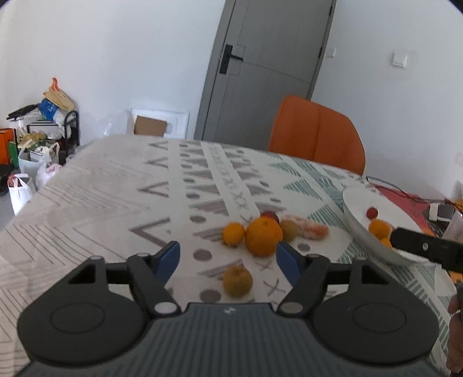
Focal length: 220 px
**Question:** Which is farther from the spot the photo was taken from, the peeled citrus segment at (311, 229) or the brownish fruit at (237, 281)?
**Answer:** The peeled citrus segment

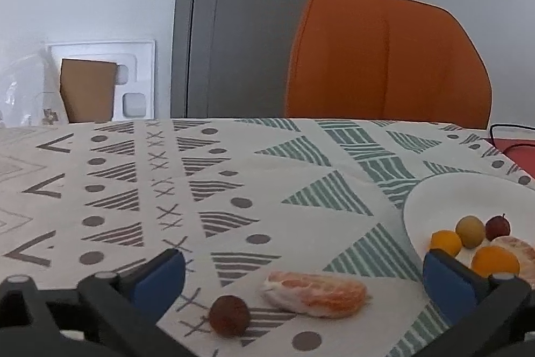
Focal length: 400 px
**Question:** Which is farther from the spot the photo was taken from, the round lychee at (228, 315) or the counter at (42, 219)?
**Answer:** The counter

